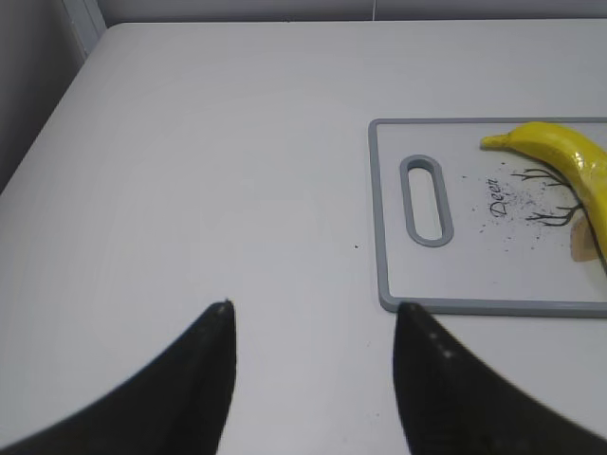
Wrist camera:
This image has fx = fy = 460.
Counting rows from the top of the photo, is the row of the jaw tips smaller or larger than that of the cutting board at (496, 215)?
Larger
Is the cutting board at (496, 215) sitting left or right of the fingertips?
Right
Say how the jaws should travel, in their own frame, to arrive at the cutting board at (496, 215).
Right: 165 mm; down: 75 mm; forward: 289 mm
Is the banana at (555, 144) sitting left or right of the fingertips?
Right
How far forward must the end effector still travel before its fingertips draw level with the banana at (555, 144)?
~327 mm
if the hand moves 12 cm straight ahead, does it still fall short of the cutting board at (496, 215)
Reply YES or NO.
YES
